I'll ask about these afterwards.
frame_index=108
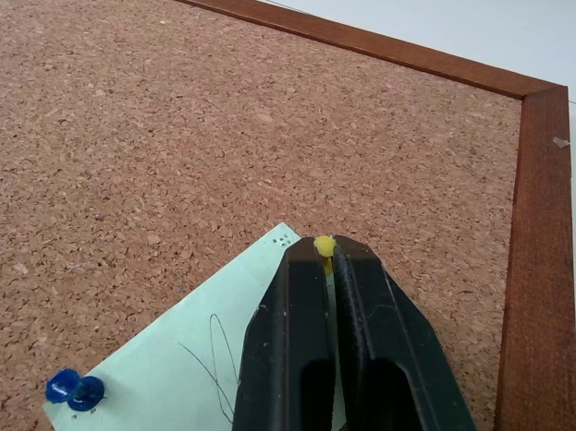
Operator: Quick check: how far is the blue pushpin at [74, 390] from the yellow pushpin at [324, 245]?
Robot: My estimate is 6.5 cm.
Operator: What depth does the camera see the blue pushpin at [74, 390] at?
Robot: It's about 7.4 cm away.
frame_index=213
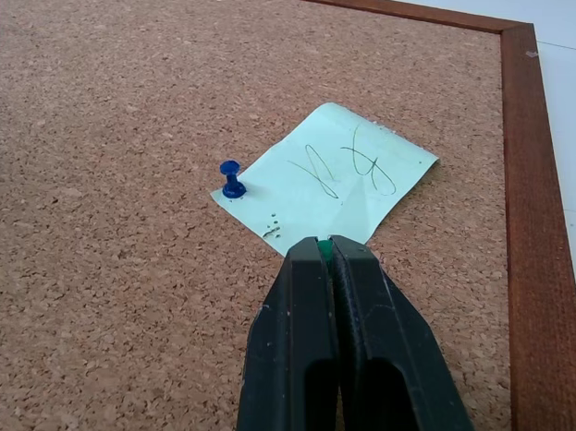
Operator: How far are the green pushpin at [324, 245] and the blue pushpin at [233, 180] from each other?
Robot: That's roughly 4.3 cm.
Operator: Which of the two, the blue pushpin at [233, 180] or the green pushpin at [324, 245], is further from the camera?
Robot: The blue pushpin.
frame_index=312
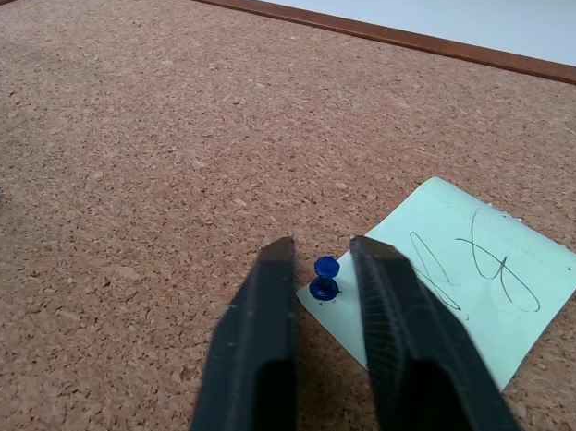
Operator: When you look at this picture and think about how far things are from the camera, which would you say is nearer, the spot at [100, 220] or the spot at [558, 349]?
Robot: It's the spot at [558, 349].
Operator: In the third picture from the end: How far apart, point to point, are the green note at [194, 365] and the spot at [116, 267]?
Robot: Straight line: 3.7 cm.
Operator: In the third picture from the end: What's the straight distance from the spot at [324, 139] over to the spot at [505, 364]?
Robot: That's roughly 9.2 cm.
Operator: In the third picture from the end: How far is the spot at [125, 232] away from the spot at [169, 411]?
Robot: Just about 5.3 cm.
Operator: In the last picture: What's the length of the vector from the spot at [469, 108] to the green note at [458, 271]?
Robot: I'd say 9.7 cm.
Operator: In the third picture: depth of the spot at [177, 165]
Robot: The spot at [177, 165] sits about 13.4 cm away.
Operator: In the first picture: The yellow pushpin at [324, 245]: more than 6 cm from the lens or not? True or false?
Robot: True.
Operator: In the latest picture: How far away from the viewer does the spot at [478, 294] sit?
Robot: About 10.0 cm from the camera.
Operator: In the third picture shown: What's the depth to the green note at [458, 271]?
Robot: It's roughly 10.5 cm from the lens.
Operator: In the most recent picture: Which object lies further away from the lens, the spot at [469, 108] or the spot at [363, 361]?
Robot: Probably the spot at [469, 108].
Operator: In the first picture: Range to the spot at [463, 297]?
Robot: Roughly 10.4 cm.
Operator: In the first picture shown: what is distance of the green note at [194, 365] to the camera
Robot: 8.8 cm.
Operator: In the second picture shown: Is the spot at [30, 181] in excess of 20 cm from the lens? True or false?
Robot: False.
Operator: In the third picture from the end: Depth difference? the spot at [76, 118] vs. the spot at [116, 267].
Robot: By about 3.2 cm.
